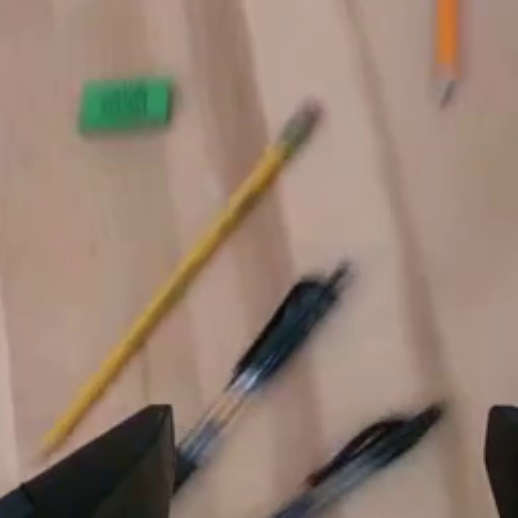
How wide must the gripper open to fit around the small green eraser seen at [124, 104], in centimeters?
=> Looks like 2.3 centimeters.
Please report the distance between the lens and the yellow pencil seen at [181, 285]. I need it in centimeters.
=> It's 26.8 centimeters away.
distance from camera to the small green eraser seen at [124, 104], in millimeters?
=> Roughly 285 millimeters from the viewpoint.
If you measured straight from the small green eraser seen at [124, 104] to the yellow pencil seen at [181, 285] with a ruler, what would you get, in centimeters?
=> About 8.6 centimeters.
